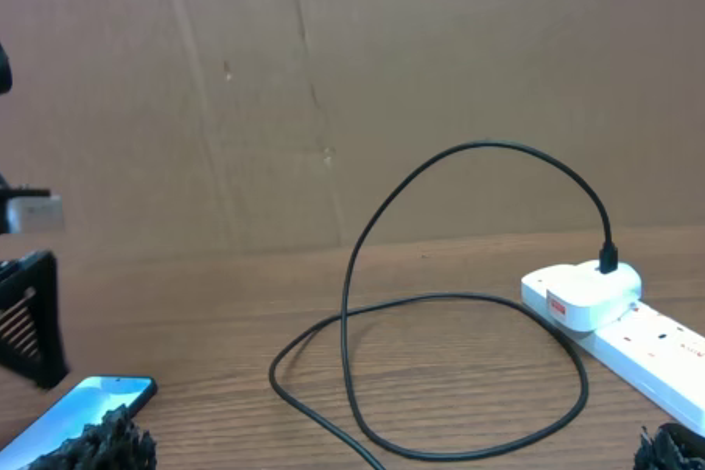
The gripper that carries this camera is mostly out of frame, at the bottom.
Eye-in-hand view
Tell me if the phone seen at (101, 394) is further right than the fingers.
nope
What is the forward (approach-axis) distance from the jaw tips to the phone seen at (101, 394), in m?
Still 0.258 meters.
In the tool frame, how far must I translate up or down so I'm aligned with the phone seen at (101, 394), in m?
Go 0.200 meters down.
